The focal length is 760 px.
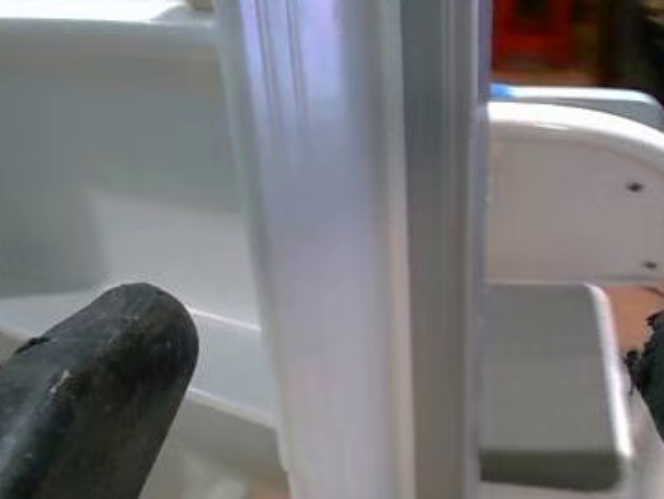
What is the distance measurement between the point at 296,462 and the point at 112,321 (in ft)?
0.84

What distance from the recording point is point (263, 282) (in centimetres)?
28.6

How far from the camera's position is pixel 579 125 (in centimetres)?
45.2

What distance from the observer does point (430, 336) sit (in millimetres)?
331

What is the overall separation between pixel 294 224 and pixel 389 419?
4.53 inches

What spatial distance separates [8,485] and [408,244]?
10.03 inches

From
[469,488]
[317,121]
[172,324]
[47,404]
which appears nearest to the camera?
[47,404]

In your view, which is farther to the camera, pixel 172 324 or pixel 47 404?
pixel 172 324

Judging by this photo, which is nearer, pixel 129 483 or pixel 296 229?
pixel 129 483

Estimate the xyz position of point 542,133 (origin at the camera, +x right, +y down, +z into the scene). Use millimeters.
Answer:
(129, -71, 461)

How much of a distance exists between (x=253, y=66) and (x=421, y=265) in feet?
0.36

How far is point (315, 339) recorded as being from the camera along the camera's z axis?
0.989 feet

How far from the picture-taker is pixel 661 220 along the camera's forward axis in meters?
0.51

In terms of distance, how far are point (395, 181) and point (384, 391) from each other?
0.10 m

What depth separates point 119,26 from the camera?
35.1 cm

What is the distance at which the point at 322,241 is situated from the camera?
28.7 cm

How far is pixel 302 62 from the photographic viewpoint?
256 mm

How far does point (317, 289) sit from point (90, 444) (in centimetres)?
22.3

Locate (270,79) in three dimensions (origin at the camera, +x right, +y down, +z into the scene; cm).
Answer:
(-2.0, -5.6, 25.5)

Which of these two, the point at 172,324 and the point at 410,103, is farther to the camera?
the point at 410,103

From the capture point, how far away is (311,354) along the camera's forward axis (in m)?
0.30

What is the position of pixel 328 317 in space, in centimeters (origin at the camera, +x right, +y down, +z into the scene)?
(-0.1, 2.8, 30.1)

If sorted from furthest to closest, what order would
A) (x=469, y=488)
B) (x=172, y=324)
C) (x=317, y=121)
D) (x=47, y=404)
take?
(x=469, y=488) > (x=317, y=121) > (x=172, y=324) > (x=47, y=404)
